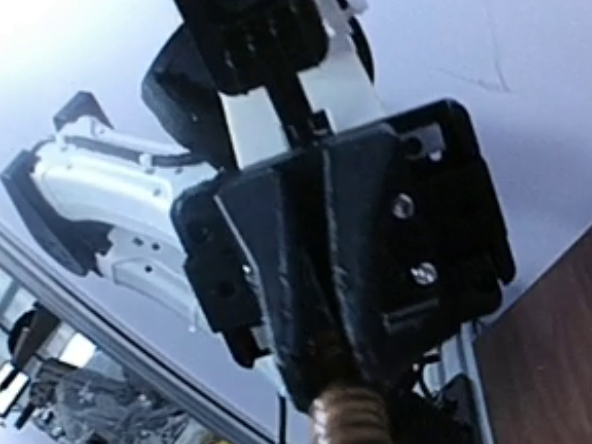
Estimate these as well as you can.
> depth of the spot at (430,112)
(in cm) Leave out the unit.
21.1
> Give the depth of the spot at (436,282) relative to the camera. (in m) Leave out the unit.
0.197
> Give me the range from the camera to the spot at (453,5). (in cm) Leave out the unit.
63.5
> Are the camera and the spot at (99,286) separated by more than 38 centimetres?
yes
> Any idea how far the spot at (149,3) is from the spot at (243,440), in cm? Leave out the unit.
50.8
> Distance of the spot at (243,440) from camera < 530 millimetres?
no
